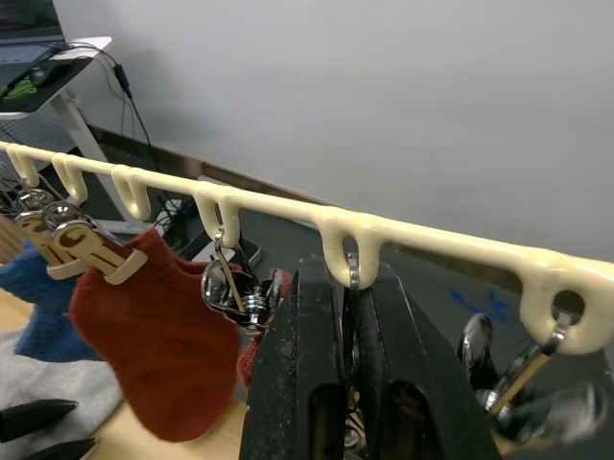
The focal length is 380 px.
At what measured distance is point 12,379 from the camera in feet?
1.103

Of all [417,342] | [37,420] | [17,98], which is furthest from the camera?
[17,98]

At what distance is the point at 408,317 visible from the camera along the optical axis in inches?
2.73

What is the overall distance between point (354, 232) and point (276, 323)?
0.076ft

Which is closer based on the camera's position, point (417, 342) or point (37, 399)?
point (417, 342)

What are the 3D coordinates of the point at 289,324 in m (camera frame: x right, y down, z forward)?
(-0.003, 0.018, 0.070)

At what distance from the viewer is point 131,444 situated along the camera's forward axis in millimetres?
291

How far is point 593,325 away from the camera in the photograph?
6.8 centimetres

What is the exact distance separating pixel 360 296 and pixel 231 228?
0.040 meters

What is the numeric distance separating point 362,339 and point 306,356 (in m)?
0.014

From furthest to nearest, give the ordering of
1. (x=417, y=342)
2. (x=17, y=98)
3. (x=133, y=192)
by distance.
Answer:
(x=17, y=98)
(x=133, y=192)
(x=417, y=342)

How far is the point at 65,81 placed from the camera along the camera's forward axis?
883mm

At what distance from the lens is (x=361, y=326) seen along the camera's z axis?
2.88 inches

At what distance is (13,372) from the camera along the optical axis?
34.1cm

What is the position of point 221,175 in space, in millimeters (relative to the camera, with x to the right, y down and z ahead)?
(-330, -201, 1423)

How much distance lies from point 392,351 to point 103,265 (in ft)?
0.437

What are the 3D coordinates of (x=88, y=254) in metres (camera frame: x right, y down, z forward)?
(-0.088, 0.010, 0.148)

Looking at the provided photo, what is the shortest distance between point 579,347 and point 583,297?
0.011m

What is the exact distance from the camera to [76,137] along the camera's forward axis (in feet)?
3.260

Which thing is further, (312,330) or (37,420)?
(37,420)

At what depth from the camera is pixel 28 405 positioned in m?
0.307

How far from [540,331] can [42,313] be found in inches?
7.56

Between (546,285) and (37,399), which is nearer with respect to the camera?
(546,285)
